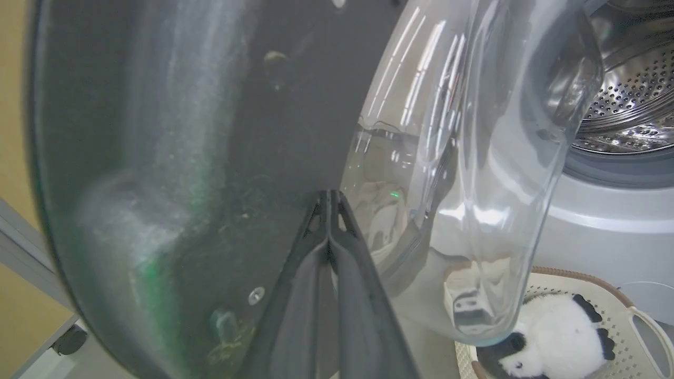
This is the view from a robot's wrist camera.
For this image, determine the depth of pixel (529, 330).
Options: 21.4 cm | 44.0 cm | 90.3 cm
44.0 cm

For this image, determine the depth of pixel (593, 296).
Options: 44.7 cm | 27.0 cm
44.7 cm

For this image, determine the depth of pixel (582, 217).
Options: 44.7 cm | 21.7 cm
44.7 cm

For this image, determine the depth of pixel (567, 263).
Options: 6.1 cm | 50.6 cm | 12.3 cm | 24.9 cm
50.6 cm

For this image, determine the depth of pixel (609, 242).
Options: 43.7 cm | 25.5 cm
43.7 cm

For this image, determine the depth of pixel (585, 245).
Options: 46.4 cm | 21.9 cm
46.4 cm

